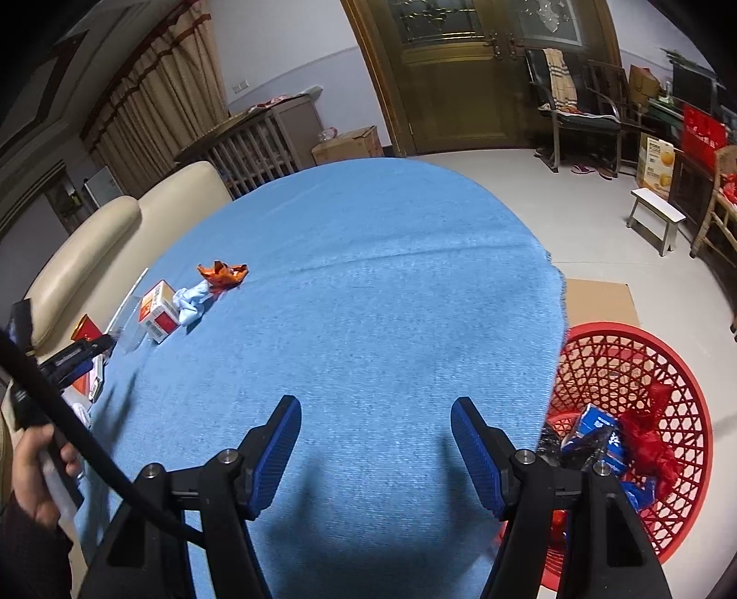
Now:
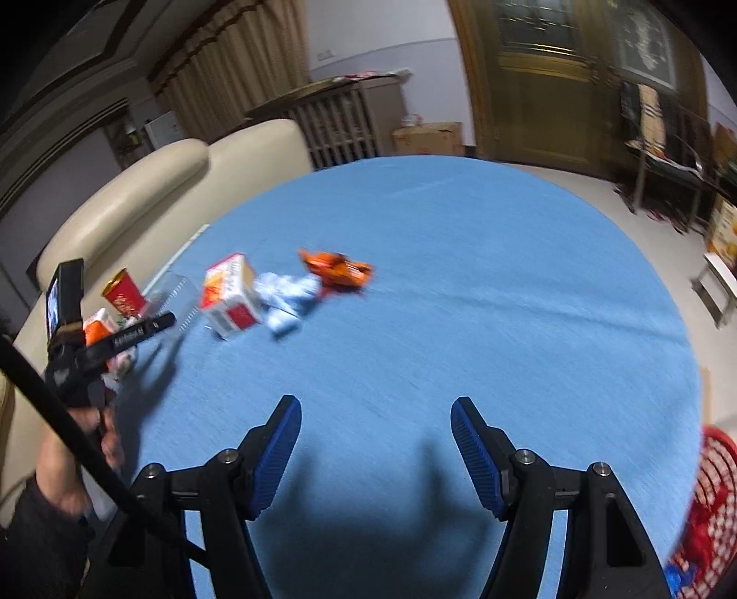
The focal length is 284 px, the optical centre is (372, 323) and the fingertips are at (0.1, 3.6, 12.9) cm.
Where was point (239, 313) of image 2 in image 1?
[163, 320]
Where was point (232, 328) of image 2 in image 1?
[162, 333]
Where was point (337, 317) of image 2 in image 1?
[223, 305]
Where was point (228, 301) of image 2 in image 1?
[154, 311]
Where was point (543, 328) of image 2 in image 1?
[359, 272]
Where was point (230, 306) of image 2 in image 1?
[156, 315]
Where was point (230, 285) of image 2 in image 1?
[155, 301]
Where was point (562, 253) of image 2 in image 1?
[393, 213]
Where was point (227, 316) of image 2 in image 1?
[156, 324]
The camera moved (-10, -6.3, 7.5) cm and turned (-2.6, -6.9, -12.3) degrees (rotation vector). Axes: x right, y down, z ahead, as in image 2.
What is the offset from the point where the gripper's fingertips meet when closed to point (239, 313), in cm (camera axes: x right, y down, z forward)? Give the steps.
Same point in image 1: (163, 320)
Lens distortion: too large to triangulate
Depth by eye ≈ 25.2 cm
Right of the camera ≈ -12.8 cm
Down from the camera ≈ -1.0 cm
Offset = (right, down, depth) - fingertips = (-12.8, -1.0, 25.2) - (0.1, 3.6, 12.9) = (-12.9, -4.6, 12.3) cm
Would the fingertips close on that exact spot? no
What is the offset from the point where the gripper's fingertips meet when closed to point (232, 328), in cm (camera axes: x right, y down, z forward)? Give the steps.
Same point in image 1: (162, 333)
Lens distortion: too large to triangulate
Depth by eye ≈ 25.9 cm
Right of the camera ≈ -14.0 cm
Down from the camera ≈ 0.4 cm
Offset = (right, down, depth) - fingertips = (-14.0, 0.4, 25.9) - (0.1, 3.6, 12.9) = (-14.1, -3.2, 13.0) cm
Would the fingertips close on that exact spot? no
